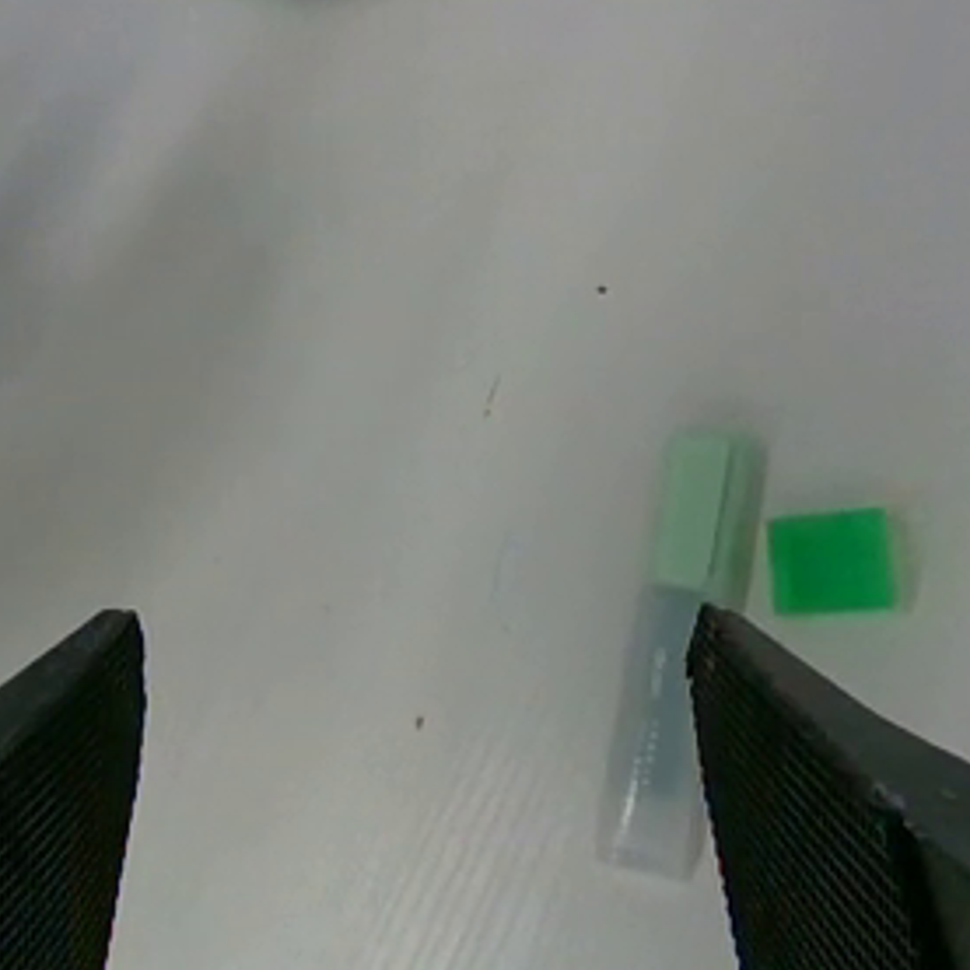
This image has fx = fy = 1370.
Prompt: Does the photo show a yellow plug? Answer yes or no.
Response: No

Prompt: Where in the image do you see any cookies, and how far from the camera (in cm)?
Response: I can't see the cookies here.

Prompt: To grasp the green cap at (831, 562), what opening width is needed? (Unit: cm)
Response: About 3.2 cm

